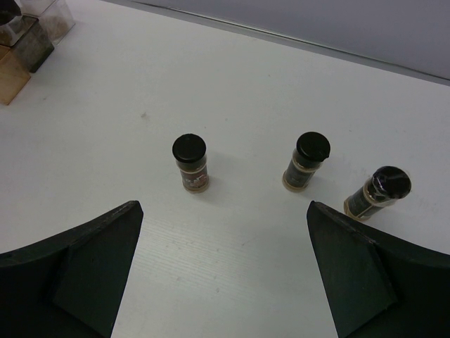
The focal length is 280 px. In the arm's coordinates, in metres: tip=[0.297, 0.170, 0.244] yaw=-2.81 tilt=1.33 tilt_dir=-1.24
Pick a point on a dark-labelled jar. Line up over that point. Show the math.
Dark-labelled jar: pixel (388, 186)
Where the gripper would land: (224, 268)
Gap right in the picture ≈ 0.183 m
Gap up in the picture ≈ 0.073 m
Picture right, in the arm's axes = (cos(yaw), sin(yaw)) = (cos(-2.81), sin(-2.81)) = (-0.946, -0.326)
Picture up, in the arm's axes = (-sin(yaw), cos(yaw)) = (0.326, -0.946)
Move = gap right × picture right + gap up × picture up = 0.183 × (-0.946, -0.326) + 0.073 × (0.326, -0.946) = (-0.149, -0.129) m
Goal = tip + move = (0.297, 0.170) + (-0.149, -0.129) = (0.148, 0.041) m
Length of the move = √((-0.149)² + (-0.129)²) = 0.197 m
Lined up already (within 0.02 m)? 0.197 ≥ 0.02, so no
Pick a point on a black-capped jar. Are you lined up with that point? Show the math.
Black-capped jar: pixel (190, 146)
Where the gripper would land: (224, 268)
Gap right in the picture ≈ -0.041 m
Gap up in the picture ≈ 0.126 m
Picture right, in the arm's axes = (cos(yaw), sin(yaw)) = (cos(-2.81), sin(-2.81)) = (-0.946, -0.326)
Picture up, in the arm's axes = (-sin(yaw), cos(yaw)) = (0.326, -0.946)
Move = gap right × picture right + gap up × picture up = -0.041 × (-0.946, -0.326) + 0.126 × (0.326, -0.946) = (0.080, -0.106) m
Goal = tip + move = (0.297, 0.170) + (0.080, -0.106) = (0.377, 0.064) m
Length of the move = √(0.080² + (-0.106)²) = 0.133 m
Lined up (within 0.02 m)? 0.133 ≥ 0.02, so no
